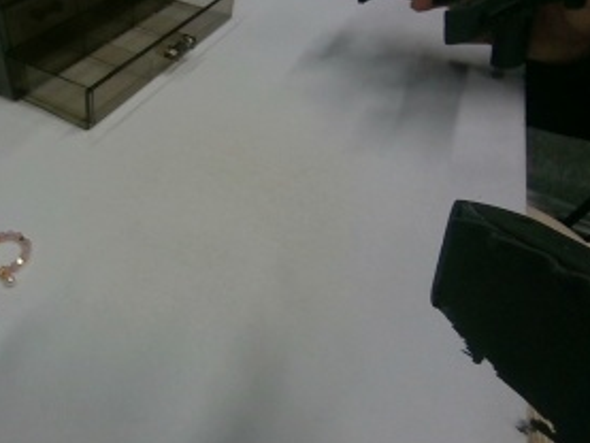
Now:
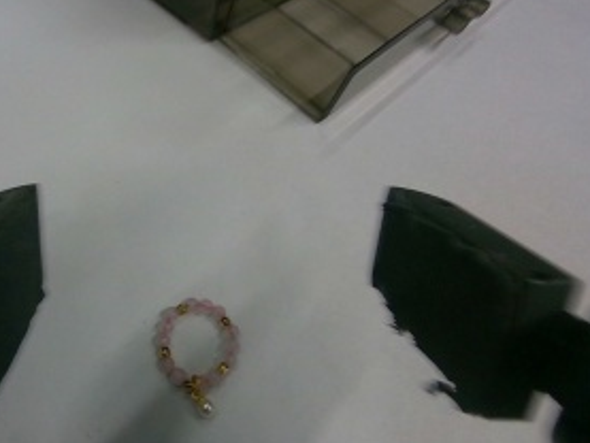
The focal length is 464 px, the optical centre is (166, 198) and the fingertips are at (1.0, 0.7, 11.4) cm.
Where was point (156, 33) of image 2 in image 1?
out of view
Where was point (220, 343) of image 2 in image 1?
[19, 250]
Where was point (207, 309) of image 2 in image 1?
[11, 236]
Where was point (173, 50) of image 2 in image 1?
out of view
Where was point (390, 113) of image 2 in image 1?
[138, 115]
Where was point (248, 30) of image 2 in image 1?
[42, 90]
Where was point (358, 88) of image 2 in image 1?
[114, 104]
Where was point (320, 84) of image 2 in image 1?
[81, 106]
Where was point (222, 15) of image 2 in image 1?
[19, 84]
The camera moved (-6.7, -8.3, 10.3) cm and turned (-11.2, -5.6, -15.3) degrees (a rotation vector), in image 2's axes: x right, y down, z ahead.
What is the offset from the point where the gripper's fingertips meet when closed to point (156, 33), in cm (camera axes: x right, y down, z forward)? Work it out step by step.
Same point in image 1: out of view, so can't triangulate
Estimated depth ≈ 22.3 cm
Right of the camera = (x - centre x) · depth / focal length = (156 - 166) · 22.3 / 464 = -0.5 cm
Down from the camera = (y - centre y) · depth / focal length = (33 - 198) · 22.3 / 464 = -7.9 cm
From the fingertips = (right, down, depth) - fingertips = (-0.5, -7.9, 22.3) - (1.0, 0.7, 11.4) = (-1.5, -8.6, 10.9) cm
Between the fingers? no
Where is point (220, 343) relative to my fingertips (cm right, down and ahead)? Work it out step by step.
Same point in image 1: (19, 250)
Lens distortion: small
Corrected for the turn = (19, 250) rotated by (11.2, 5.6, 15.3) degrees = (70, 126)
Shift in y = 126 - 343 = -217 px
Pixels from centre = 126 - 198 = -72 px
Depth = (focal length · move down - pixels from centre · move ahead) / shift = (464 · (-8.3) - (-72) · 10.3) / (-217) = (-3851.2 - (-741.6)) / (-217) = -3109.6 / (-217) = 14.3 cm
Right of the camera = (x - centre x) · depth / focal length = (220 - 166) · 14.3 / 464 = 1.7 cm
Down from the camera = (y - centre y) · depth / focal length = (343 - 198) · 14.3 / 464 = 4.5 cm
From the fingertips = (right, down, depth) - fingertips = (1.7, 4.5, 14.3) - (1.0, 0.7, 11.4) = (0.7, 3.8, 2.9) cm
Between the fingers? no
